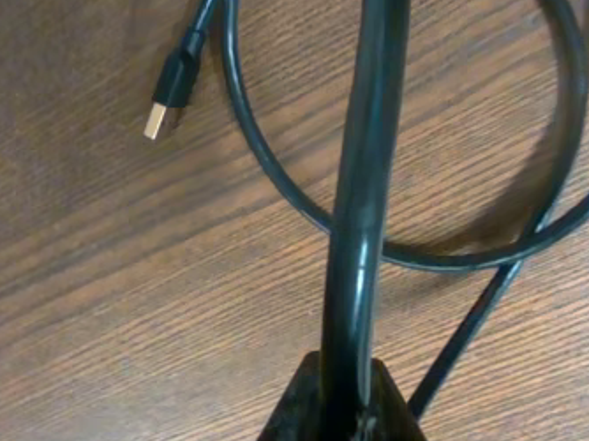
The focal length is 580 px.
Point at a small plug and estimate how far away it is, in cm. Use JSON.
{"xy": [184, 60], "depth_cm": 19.5}
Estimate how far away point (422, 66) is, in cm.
18.5
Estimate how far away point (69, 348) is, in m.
0.231
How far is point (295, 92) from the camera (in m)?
0.195
